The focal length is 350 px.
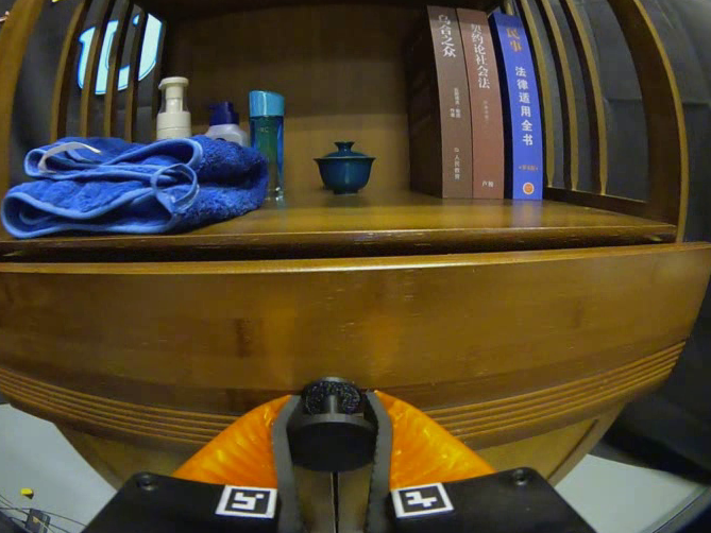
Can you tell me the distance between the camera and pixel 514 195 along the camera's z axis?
34.8 centimetres

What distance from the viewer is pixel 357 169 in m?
0.38

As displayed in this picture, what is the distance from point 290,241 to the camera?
0.16 metres

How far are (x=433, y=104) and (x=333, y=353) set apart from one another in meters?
0.33

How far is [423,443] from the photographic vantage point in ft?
0.33

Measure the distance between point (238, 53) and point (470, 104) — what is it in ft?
1.18

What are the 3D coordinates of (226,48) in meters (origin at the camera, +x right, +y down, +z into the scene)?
(-0.194, -0.386, 0.408)

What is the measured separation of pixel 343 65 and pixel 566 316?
18.98 inches

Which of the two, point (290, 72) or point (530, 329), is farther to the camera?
point (290, 72)

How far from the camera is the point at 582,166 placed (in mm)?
311

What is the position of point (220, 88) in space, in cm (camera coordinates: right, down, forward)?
(-20.0, -30.6, 43.0)

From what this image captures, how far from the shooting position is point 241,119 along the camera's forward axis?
1.471ft

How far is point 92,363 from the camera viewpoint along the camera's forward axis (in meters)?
0.14

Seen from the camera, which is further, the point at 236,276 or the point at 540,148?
the point at 540,148

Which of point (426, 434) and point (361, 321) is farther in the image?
point (361, 321)

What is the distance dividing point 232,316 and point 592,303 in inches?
6.89

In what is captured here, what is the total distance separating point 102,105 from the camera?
0.28m

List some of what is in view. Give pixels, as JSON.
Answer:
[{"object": "round dark knob", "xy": [331, 420]}]
